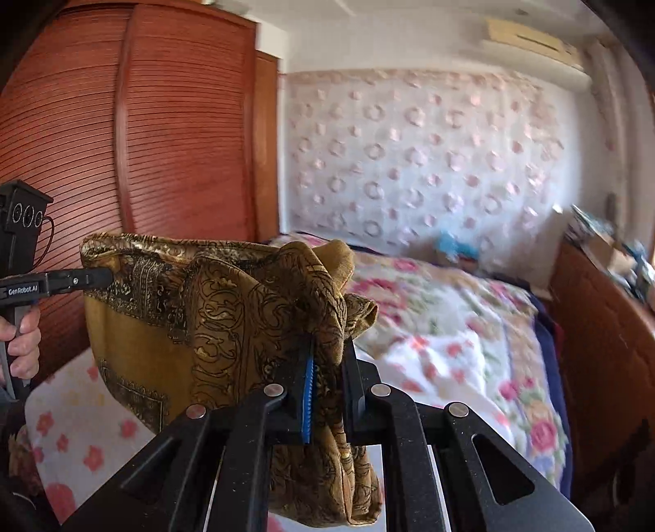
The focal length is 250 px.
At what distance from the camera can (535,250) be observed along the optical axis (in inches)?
60.53

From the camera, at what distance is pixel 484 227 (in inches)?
66.80

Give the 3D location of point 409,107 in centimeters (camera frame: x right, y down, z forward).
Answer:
(64.3, -133.3, 155.9)

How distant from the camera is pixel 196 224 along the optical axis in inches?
41.59

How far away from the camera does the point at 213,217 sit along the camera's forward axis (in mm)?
1142

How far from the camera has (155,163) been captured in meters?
0.760

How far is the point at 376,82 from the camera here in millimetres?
1560

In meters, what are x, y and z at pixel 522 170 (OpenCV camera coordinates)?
(1.472, -0.827, 1.354)

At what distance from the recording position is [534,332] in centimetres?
89.9

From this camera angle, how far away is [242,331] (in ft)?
0.408

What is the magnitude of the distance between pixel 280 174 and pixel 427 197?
1.394 metres

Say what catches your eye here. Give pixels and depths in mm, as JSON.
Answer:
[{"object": "wooden wardrobe", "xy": [135, 164], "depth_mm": 677}, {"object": "cloth", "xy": [229, 323], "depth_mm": 127}]

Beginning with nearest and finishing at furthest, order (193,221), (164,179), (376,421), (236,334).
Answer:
1. (376,421)
2. (236,334)
3. (164,179)
4. (193,221)

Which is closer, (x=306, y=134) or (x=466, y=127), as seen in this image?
(x=466, y=127)

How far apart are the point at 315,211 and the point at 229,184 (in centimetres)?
122.8

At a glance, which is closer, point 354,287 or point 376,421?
point 376,421

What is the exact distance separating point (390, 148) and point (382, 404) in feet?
6.838

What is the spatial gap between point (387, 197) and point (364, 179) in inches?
9.77
